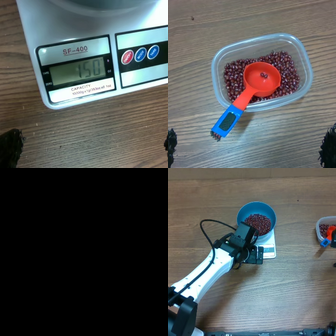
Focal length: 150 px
Say the move that gets the fingers lined up with the scale at pixel (100,60). Use millimeters. Leave out the unit. Positive means right and down.
[5, -28]
With 52 millimeters more along my pointing direction, would I still be short of the scale at pixel (100,60)?
yes
